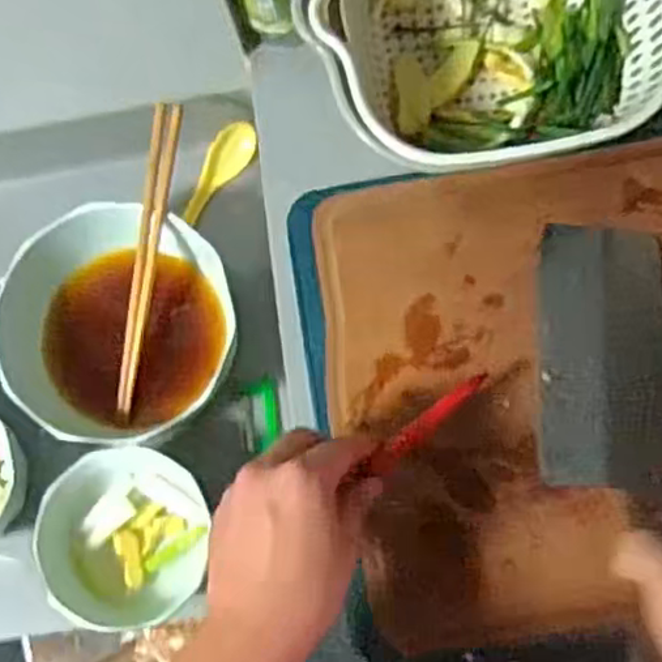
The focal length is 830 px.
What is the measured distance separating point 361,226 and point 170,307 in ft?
0.648

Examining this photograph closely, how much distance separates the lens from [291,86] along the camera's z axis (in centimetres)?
60.0

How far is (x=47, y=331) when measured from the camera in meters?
0.654

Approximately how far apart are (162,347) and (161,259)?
6.9 centimetres

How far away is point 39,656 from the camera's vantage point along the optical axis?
0.677 metres

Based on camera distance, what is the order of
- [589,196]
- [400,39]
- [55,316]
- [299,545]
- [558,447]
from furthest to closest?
[55,316]
[400,39]
[589,196]
[558,447]
[299,545]

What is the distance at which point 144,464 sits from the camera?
0.621 m

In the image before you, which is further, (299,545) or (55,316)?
(55,316)

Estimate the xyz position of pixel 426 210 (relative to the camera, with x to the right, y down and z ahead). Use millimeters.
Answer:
(62, -75, 535)

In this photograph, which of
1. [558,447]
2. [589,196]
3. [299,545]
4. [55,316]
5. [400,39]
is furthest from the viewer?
[55,316]

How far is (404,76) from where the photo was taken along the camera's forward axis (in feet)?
1.837

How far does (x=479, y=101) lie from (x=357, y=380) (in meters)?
0.200

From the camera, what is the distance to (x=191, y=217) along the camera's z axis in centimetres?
69.1

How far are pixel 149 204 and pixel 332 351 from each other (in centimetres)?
18.7

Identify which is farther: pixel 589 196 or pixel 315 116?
pixel 315 116

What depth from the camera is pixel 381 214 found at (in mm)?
537

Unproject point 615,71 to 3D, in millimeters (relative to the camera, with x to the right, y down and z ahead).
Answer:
(181, -162, 533)

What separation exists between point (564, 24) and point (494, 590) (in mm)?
364

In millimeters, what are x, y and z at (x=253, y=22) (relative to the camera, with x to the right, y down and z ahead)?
(-50, -202, 575)

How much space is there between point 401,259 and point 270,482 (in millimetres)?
195

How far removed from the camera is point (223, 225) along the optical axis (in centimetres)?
65.5

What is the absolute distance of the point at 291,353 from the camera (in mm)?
550

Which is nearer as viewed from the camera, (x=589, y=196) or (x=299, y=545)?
(x=299, y=545)
